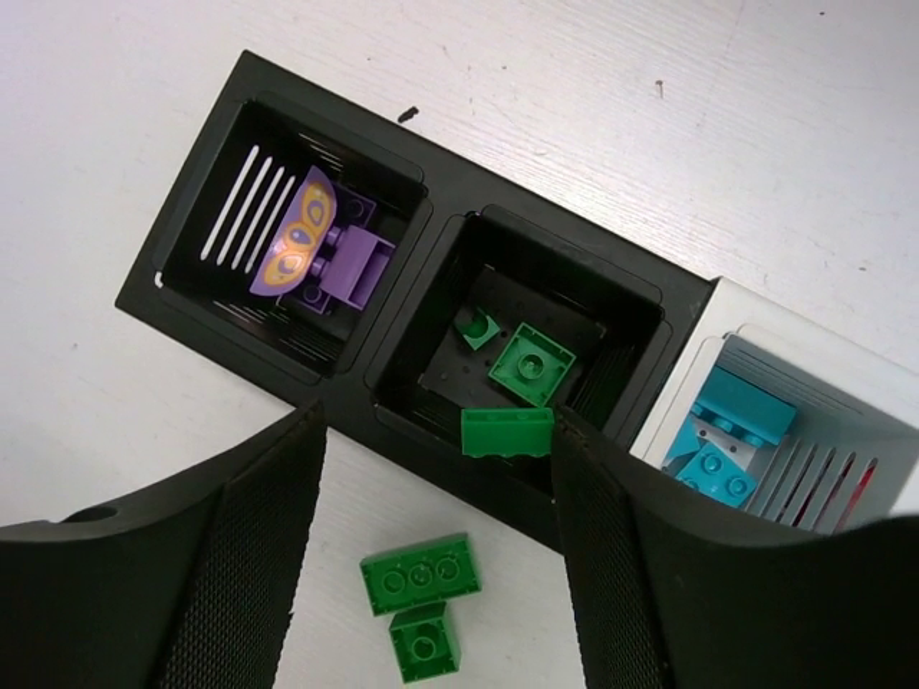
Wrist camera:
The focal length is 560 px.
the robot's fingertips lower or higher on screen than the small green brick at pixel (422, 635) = higher
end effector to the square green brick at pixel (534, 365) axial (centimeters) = 9.4
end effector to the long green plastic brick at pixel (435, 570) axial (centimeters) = 2.3
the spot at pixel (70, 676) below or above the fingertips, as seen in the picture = below
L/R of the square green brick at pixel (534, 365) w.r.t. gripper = right
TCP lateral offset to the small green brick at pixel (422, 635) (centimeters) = left: 1.4
